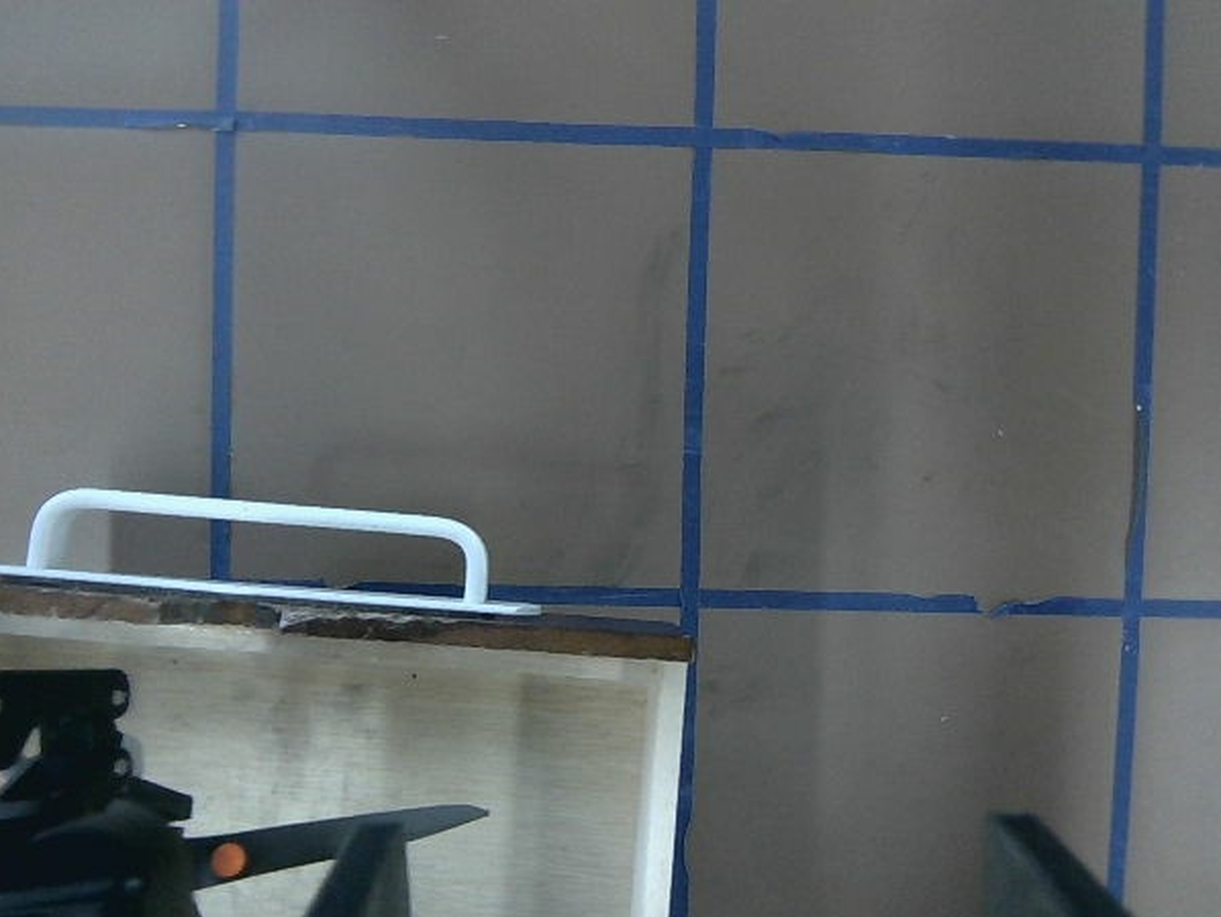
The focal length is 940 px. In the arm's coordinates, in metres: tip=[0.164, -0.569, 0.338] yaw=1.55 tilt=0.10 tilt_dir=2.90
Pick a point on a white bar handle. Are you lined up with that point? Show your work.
White bar handle: pixel (50, 532)
Going straight down, the gripper lands at: (645, 663)
Error right in the image ~ -0.218 m
Error up in the image ~ 0.047 m
Image right, in the arm's axes = (cos(yaw), sin(yaw)) = (cos(1.55), sin(1.55)) = (0.021, 1.000)
Image up, in the arm's axes = (-sin(yaw), cos(yaw)) = (-1.000, 0.021)
Move = error right * image right + error up * image up = -0.218 * (0.021, 1.000) + 0.047 * (-1.000, 0.021) = (-0.052, -0.217) m
Target = tip + move = (0.164, -0.569) + (-0.052, -0.217) = (0.112, -0.786) m
Length of the move = sqrt((-0.052)**2 + (-0.217)**2) = 0.223 m
Lined up (within 0.02 m)? 0.223 >= 0.02, so no
